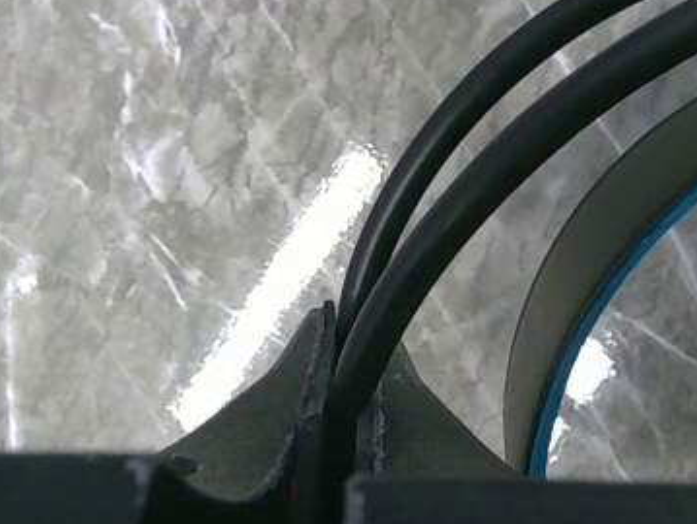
Find the distance between pixel x=373, y=173 and the camera.
262 mm from the camera.
Between pixel x=554, y=358 and pixel x=315, y=94, how much farther out is the latter?
Roughly 149 mm.
Estimate how far from the lens pixel x=218, y=284 is.
The depth is 279 mm.
Find the depth of pixel x=20, y=57.
I'd estimate 281 mm.
